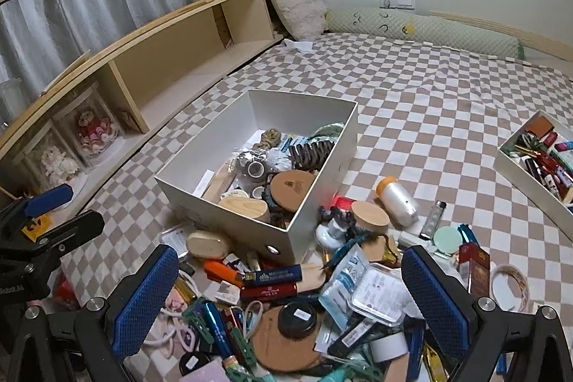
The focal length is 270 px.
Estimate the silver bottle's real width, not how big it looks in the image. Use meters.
~0.05 meters.
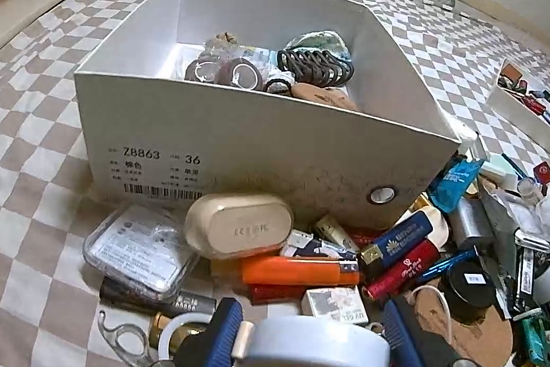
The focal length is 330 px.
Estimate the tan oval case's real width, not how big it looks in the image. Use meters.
~0.04 meters.
